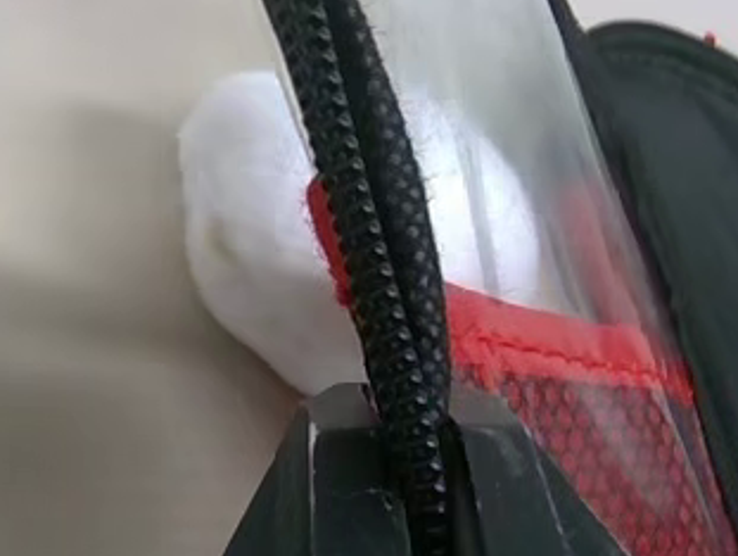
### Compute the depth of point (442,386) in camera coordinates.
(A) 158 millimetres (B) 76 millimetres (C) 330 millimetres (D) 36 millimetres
B

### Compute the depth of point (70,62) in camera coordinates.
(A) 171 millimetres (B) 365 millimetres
A

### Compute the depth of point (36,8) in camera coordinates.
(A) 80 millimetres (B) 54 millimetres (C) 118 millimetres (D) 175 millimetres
D

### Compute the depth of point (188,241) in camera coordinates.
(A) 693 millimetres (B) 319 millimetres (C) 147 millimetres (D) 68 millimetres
C

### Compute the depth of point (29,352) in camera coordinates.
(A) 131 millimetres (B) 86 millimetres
A

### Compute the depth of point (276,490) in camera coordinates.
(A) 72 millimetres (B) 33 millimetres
A

